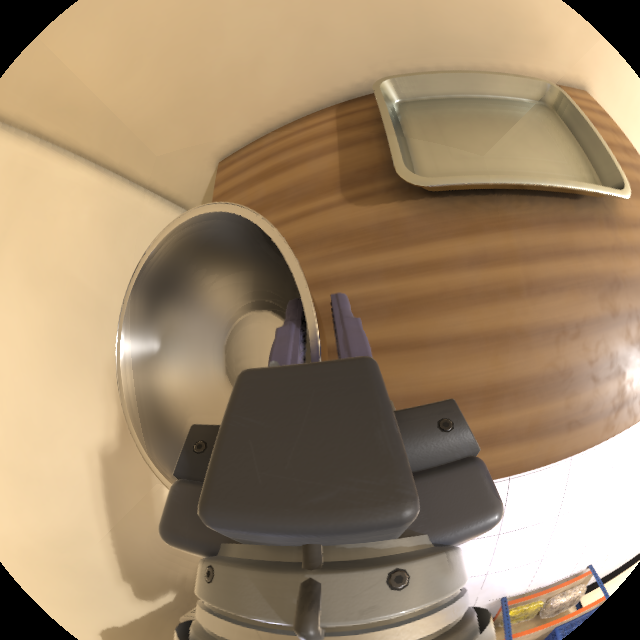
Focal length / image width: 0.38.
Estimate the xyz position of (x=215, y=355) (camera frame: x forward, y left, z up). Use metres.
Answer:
(0.293, 0.136, -0.046)

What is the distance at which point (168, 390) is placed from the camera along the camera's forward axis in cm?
25.1

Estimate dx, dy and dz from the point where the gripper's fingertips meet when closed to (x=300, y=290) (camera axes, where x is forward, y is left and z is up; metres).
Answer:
(-0.042, 0.009, 0.006)

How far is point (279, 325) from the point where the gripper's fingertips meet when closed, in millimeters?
111

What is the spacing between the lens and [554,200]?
0.176m

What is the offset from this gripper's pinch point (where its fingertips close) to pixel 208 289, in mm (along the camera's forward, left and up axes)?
(101, 133, 27)

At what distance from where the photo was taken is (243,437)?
0.115 ft

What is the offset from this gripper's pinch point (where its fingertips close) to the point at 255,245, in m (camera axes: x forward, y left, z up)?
(0.038, 0.057, 0.058)

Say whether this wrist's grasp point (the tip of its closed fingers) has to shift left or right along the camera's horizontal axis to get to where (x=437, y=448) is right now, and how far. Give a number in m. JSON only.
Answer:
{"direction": "right", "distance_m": 0.029}

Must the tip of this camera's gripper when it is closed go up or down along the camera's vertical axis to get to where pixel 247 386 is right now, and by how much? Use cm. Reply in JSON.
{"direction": "down", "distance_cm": 2.3}

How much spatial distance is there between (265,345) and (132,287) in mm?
172

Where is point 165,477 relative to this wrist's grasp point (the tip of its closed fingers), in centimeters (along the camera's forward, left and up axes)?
(-0.5, 14.7, -16.0)

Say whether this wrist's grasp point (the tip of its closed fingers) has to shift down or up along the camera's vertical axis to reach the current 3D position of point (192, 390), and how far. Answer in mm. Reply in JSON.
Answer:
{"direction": "down", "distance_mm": 99}

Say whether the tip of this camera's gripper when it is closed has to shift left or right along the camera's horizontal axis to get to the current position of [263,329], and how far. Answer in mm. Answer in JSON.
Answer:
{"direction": "left", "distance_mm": 65}

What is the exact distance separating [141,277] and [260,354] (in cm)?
16.6

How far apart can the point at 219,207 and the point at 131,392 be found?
22.7 cm

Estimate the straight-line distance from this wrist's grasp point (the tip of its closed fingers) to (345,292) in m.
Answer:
0.117

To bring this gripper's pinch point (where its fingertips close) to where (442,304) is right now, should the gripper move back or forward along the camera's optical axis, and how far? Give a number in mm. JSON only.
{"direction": "forward", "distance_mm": 64}

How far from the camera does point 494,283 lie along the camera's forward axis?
21.1 centimetres

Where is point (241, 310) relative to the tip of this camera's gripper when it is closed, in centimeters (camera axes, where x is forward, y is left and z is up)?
(11.7, 9.5, 0.2)
